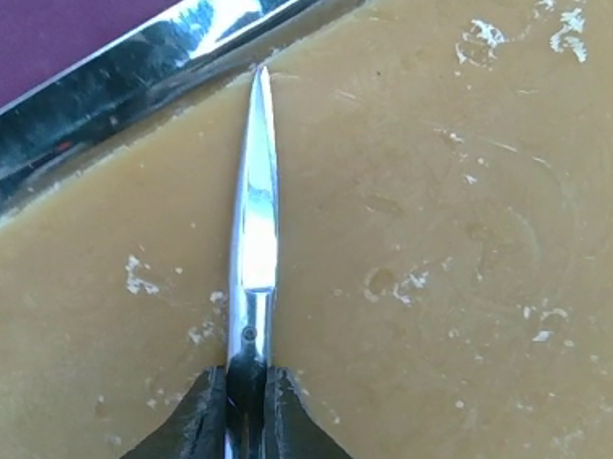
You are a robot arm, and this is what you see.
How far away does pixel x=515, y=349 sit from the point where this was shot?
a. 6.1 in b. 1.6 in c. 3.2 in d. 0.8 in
a. 6.1 in
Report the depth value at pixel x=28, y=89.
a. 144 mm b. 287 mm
a. 144 mm
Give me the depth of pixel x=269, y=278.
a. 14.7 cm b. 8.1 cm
a. 14.7 cm
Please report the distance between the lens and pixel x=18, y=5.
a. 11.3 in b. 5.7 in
b. 5.7 in
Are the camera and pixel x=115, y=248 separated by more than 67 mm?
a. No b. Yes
b. Yes
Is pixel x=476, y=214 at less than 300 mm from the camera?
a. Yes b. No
a. Yes
